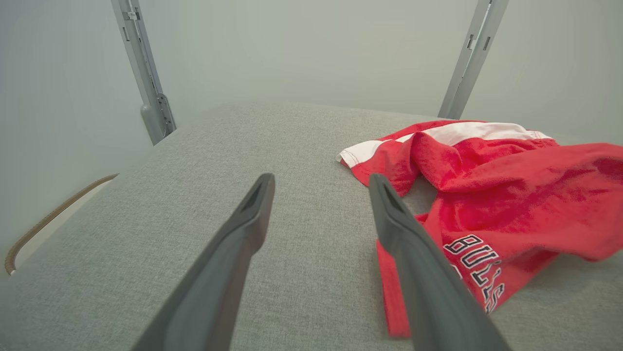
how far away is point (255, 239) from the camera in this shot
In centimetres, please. roughly 8.1 cm
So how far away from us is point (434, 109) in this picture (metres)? roughly 0.758 m
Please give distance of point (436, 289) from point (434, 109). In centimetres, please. roughly 81.8 cm
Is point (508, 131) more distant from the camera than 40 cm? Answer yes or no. no
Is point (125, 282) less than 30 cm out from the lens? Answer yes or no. yes
